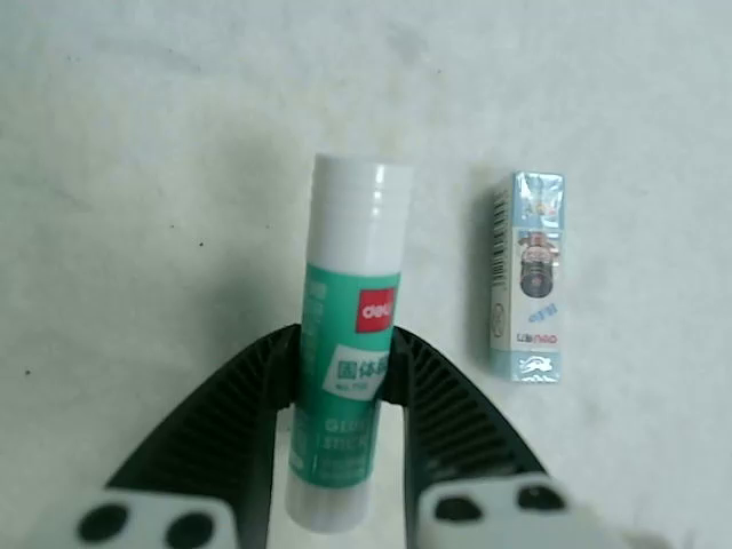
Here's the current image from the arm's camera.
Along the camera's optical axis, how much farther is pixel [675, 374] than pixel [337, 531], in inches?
1.5 inches

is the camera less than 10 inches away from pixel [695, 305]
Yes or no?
yes

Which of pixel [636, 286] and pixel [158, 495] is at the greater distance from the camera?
pixel [636, 286]

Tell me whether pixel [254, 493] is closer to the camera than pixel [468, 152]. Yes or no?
yes

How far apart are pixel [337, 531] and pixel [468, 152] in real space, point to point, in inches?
4.5 inches

